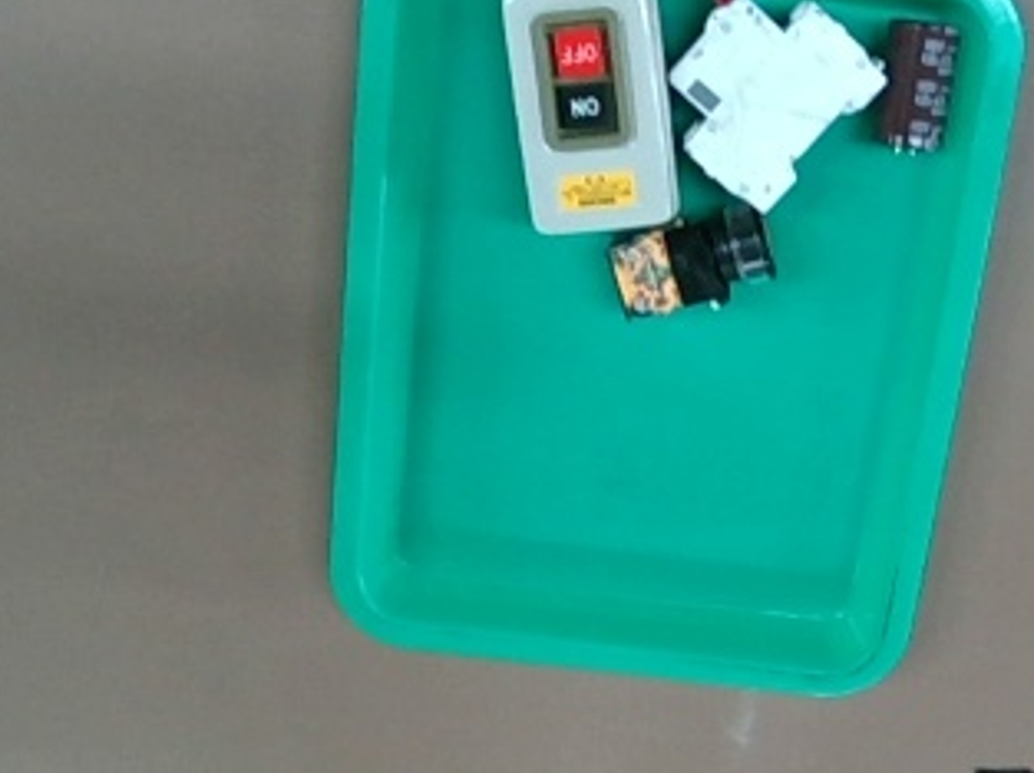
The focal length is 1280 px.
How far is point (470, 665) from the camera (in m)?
0.62
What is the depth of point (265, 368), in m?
0.58
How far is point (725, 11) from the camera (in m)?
0.50
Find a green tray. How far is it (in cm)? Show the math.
Pixel: (642, 467)
Edge pixels: (348, 258), (974, 334)
Size in the image = √((974 − 348)² + (334 − 258)²) = 631 px
Real size ≈ 26.7 cm
Distance = focal length × real size ÷ size in the image = 1280 × 26.7 ÷ 631 = 54.2 cm
